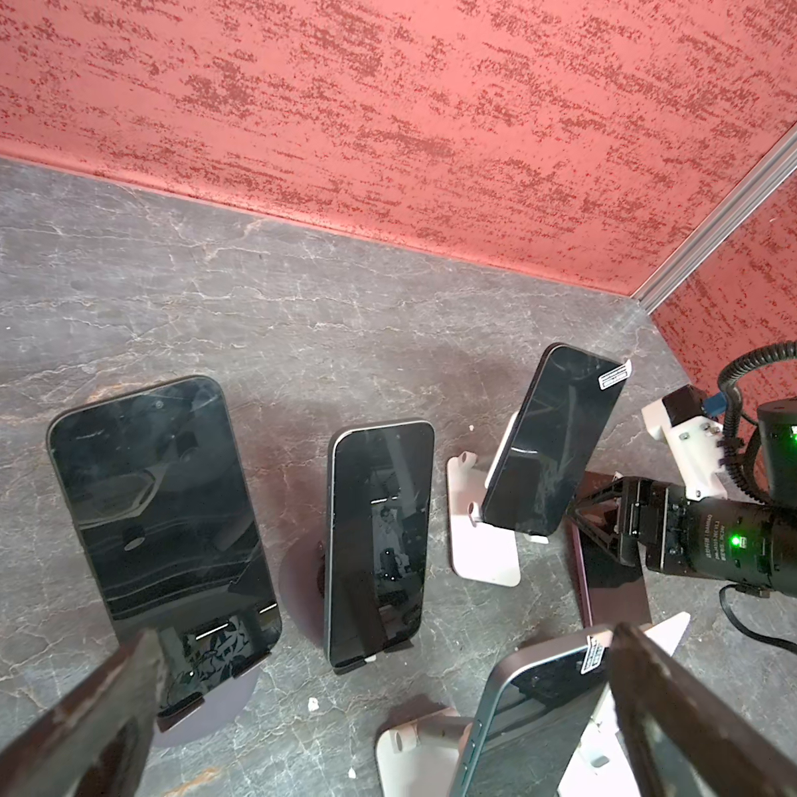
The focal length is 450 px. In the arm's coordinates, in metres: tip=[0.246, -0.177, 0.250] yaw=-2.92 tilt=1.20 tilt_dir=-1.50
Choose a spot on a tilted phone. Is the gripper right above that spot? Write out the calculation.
Tilted phone: pixel (547, 442)
Going straight down, the gripper lands at: (240, 745)
Offset right in the picture ≈ 0.183 m
Offset up in the picture ≈ 0.174 m
Picture right, in the arm's axes = (cos(yaw), sin(yaw)) = (cos(-2.92), sin(-2.92)) = (-0.976, -0.220)
Picture up, in the arm's axes = (-sin(yaw), cos(yaw)) = (0.220, -0.976)
Move = offset right × picture right + offset up × picture up = 0.183 × (-0.976, -0.220) + 0.174 × (0.220, -0.976) = (-0.140, -0.210) m
New position = tip + move = (0.246, -0.177) + (-0.140, -0.210) = (0.106, -0.387) m
Distance to move = √((-0.140)² + (-0.210)²) = 0.252 m
Lined up (within 0.02 m)? 0.252 ≥ 0.02, so no
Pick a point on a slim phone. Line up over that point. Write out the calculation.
Slim phone: pixel (378, 538)
Going straight down, the gripper lands at: (240, 745)
Offset right in the picture ≈ 0.052 m
Offset up in the picture ≈ 0.091 m
Picture right, in the arm's axes = (cos(yaw), sin(yaw)) = (cos(-2.92), sin(-2.92)) = (-0.976, -0.220)
Picture up, in the arm's axes = (-sin(yaw), cos(yaw)) = (0.220, -0.976)
Move = offset right × picture right + offset up × picture up = 0.052 × (-0.976, -0.220) + 0.091 × (0.220, -0.976) = (-0.031, -0.100) m
New position = tip + move = (0.246, -0.177) + (-0.031, -0.100) = (0.215, -0.277) m
Distance to move = √((-0.031)² + (-0.100)²) = 0.105 m
Already lined up (within 0.02 m)? 0.105 ≥ 0.02, so no
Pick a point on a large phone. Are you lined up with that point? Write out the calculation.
Large phone: pixel (160, 510)
Going straight down, the gripper lands at: (240, 745)
Offset right in the picture ≈ -0.066 m
Offset up in the picture ≈ 0.071 m
Picture right, in the arm's axes = (cos(yaw), sin(yaw)) = (cos(-2.92), sin(-2.92)) = (-0.976, -0.220)
Picture up, in the arm's axes = (-sin(yaw), cos(yaw)) = (0.220, -0.976)
Move = offset right × picture right + offset up × picture up = -0.066 × (-0.976, -0.220) + 0.071 × (0.220, -0.976) = (0.080, -0.055) m
New position = tip + move = (0.246, -0.177) + (0.080, -0.055) = (0.326, -0.232) m
Distance to move = √(0.080² + (-0.055)²) = 0.097 m
Lined up (within 0.02 m)? 0.097 ≥ 0.02, so no
